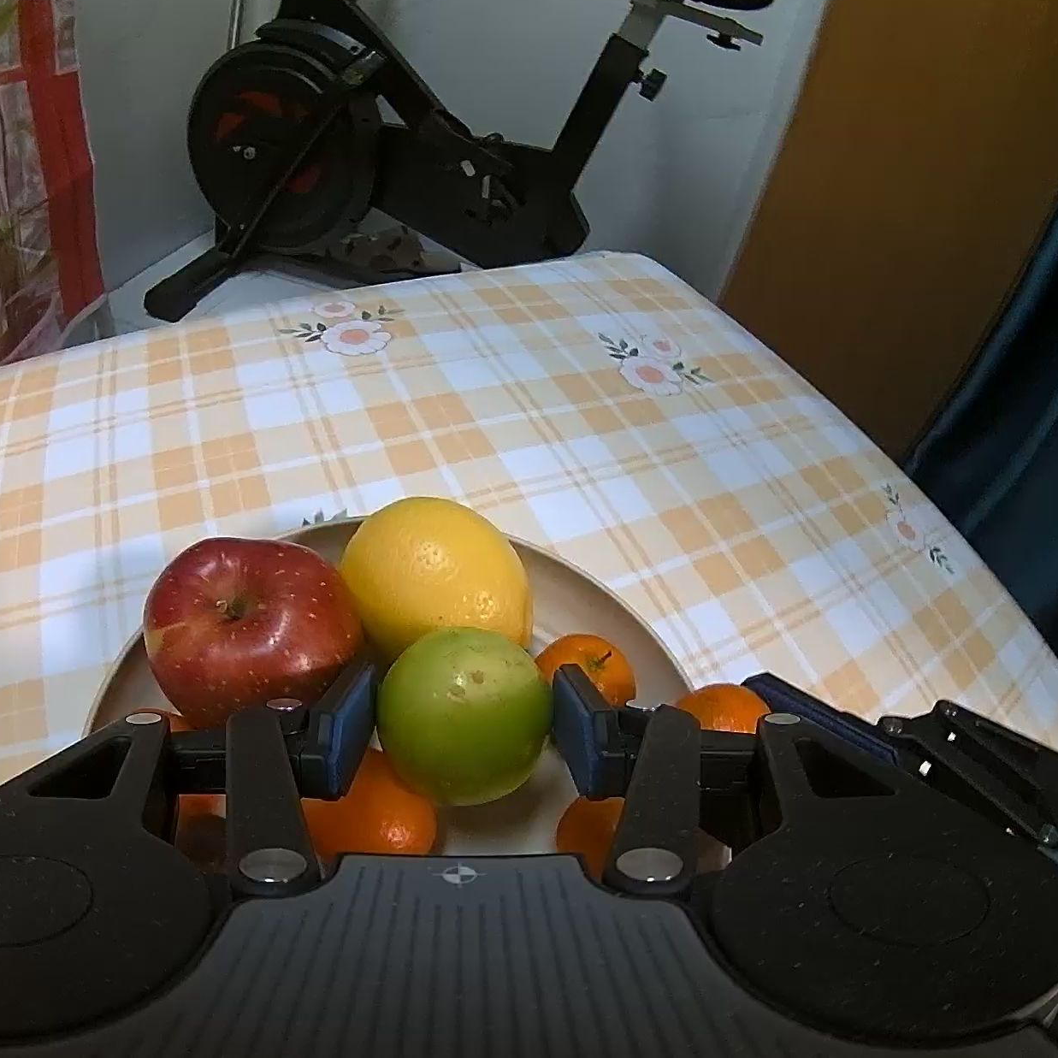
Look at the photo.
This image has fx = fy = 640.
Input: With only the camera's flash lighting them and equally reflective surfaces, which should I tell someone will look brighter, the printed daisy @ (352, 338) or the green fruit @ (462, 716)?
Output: the green fruit
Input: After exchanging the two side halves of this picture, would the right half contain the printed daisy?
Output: yes
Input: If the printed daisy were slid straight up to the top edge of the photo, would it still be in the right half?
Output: no
